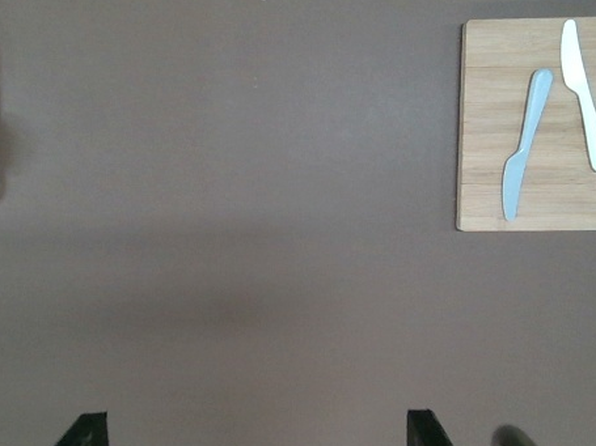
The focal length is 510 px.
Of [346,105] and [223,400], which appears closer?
[346,105]

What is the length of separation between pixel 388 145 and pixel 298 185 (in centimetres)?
11.7

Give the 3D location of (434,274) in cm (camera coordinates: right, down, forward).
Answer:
(16.7, 6.3, 62.2)

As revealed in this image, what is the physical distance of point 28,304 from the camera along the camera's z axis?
2.095 ft

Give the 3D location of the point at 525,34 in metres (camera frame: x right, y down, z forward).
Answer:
(0.257, -0.212, 0.575)

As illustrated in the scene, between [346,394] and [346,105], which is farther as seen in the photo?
[346,394]

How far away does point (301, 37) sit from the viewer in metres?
0.593

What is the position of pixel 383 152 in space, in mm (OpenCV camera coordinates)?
(101, -84, 607)

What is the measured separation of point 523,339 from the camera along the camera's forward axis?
62.9 cm

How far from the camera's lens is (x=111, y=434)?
65.7 cm

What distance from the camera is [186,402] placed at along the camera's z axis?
649 mm

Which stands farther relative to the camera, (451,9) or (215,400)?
(215,400)

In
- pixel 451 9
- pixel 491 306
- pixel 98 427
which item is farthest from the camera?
pixel 491 306

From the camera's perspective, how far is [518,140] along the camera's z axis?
58.8 centimetres

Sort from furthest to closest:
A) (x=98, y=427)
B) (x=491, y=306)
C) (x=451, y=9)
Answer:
(x=491, y=306) > (x=451, y=9) > (x=98, y=427)

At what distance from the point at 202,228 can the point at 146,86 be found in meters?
0.181

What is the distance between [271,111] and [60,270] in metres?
0.331

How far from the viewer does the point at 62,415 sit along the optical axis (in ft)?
2.150

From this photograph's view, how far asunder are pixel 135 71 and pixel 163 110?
0.183 feet

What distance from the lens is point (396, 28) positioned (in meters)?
0.589

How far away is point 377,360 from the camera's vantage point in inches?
25.08

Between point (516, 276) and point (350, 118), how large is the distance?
0.280 metres

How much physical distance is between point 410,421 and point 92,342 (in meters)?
0.589
